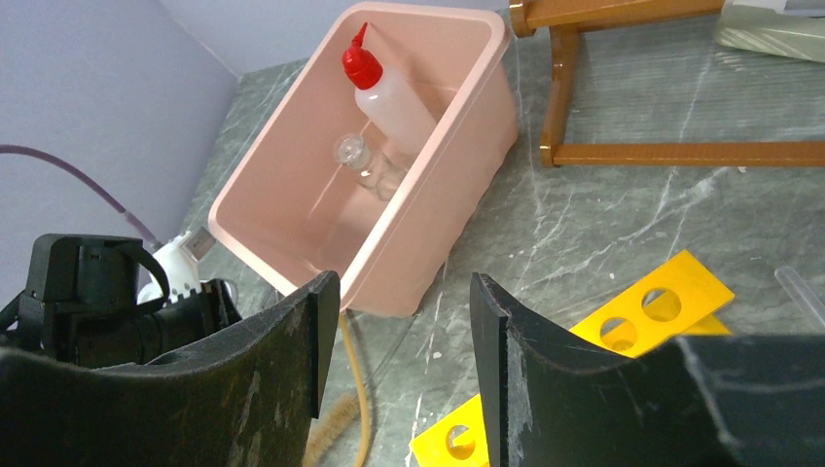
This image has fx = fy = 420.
Input: Could you work out how far sideways the hand needs to shift to line up with the pink tub at column 299, row 221? Answer in a sentence.
Output: To line the gripper up with the pink tub at column 299, row 221, it needs to move 0.139m to the left.
Input: How far forward is the pink tub at column 299, row 221, measured from the fingertips along where the gripper points? Answer in a sentence.
Output: The axial distance from the jaws to the pink tub at column 299, row 221 is 0.251m.
